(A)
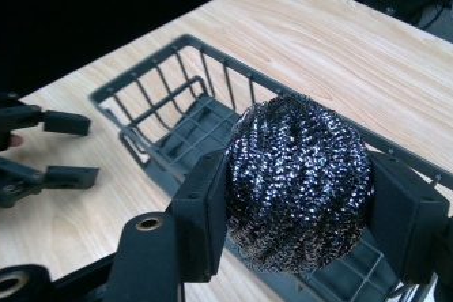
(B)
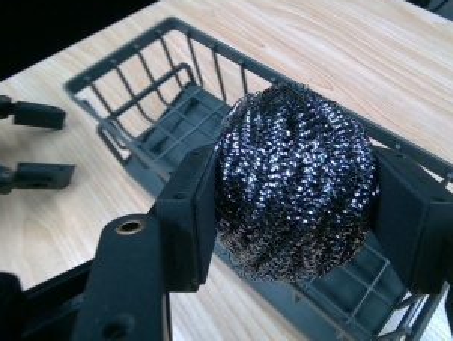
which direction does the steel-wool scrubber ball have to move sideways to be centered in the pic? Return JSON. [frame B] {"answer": "left"}
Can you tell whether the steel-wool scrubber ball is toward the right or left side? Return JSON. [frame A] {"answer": "right"}
